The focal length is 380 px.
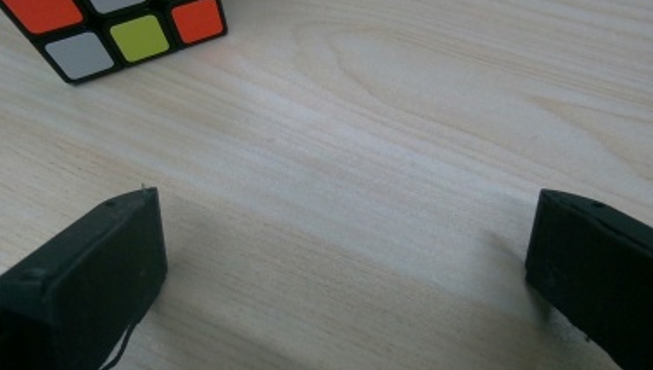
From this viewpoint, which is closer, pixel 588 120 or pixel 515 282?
pixel 515 282

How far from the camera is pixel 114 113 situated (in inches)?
4.58

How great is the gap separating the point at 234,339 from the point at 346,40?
10.2 cm

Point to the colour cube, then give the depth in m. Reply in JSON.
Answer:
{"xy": [109, 16], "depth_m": 0.106}

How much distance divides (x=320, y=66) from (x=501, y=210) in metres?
0.072

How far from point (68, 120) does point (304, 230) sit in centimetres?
8.4

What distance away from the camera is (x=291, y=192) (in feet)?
0.350

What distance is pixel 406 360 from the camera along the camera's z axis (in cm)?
9.0

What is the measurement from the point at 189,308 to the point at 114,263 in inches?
1.41

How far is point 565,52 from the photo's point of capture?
0.436 feet

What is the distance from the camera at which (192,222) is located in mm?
102

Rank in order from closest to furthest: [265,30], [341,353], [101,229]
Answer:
[101,229]
[341,353]
[265,30]

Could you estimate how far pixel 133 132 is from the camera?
11.4 cm

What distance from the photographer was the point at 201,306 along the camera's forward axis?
0.093 metres

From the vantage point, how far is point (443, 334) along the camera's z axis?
0.303ft

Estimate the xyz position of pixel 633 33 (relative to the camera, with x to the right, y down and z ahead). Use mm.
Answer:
(110, -55, 138)

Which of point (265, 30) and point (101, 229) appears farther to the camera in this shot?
point (265, 30)

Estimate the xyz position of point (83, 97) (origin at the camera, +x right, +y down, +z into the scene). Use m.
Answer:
(-0.079, -0.029, 0.118)
